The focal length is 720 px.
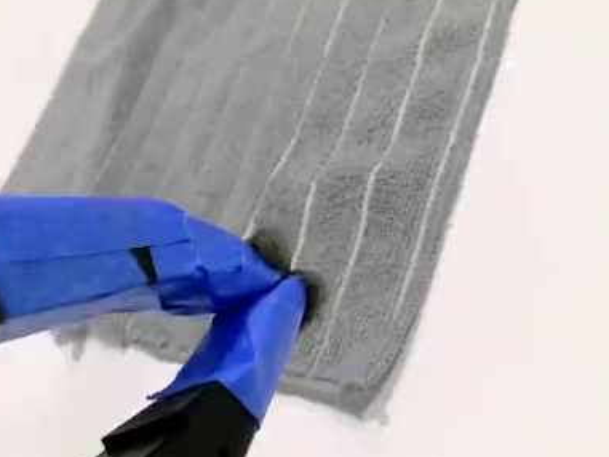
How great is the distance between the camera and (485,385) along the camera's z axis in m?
0.189

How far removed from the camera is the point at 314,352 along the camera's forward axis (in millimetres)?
219

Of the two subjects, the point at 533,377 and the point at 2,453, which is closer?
the point at 533,377

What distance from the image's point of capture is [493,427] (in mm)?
185

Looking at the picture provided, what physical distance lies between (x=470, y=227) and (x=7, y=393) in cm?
19.9

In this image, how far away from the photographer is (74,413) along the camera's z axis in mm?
268

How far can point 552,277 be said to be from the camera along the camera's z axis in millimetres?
189

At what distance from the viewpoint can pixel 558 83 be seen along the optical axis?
20.8 centimetres

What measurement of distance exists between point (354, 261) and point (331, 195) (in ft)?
0.082

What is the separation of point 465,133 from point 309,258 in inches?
2.48

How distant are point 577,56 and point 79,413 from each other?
0.680ft

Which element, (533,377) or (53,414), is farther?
(53,414)

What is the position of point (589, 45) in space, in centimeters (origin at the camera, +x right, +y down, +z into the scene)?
(8.4, -5.4, 20.7)

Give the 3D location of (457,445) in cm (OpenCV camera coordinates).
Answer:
(4.0, 5.7, 18.8)

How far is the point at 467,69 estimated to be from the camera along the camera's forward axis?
22.8 centimetres

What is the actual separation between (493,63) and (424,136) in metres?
0.032

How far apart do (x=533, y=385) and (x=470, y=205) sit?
0.054m

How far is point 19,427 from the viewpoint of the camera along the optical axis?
0.283 meters

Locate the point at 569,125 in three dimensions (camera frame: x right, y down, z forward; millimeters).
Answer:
(75, -29, 201)

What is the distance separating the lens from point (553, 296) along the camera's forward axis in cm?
18.7

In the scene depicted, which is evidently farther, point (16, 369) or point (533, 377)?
point (16, 369)
